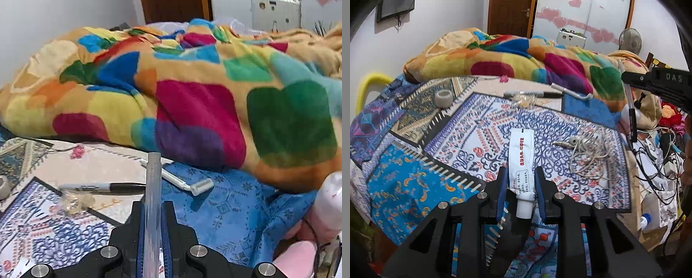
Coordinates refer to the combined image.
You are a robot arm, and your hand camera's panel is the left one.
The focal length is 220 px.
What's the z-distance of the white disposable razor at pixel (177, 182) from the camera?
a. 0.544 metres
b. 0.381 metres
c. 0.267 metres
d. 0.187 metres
c
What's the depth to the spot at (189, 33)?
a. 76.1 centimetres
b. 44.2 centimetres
a
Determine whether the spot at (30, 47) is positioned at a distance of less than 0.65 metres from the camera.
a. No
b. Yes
a
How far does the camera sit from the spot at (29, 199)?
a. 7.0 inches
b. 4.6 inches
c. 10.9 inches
c
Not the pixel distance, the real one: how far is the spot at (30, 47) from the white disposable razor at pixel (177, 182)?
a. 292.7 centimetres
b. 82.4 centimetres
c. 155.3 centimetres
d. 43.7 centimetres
c
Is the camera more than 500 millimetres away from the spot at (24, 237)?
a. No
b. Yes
a
